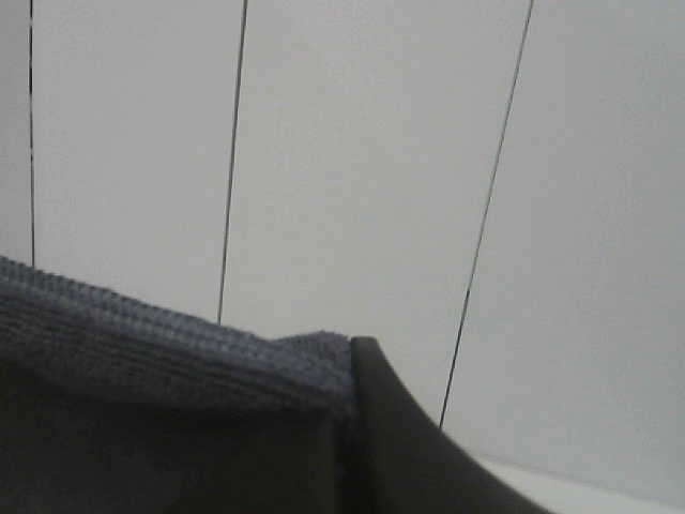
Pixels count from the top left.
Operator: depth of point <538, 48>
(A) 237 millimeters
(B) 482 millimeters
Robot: (B)
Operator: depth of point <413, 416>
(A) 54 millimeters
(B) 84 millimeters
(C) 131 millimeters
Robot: (B)
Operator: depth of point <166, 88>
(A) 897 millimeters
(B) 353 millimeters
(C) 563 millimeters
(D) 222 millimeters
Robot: (C)
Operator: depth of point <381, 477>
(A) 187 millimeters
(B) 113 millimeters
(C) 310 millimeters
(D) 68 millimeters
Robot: (D)
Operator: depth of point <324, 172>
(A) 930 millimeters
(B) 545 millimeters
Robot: (B)
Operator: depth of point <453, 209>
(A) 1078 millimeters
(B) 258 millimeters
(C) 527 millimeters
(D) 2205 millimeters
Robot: (C)
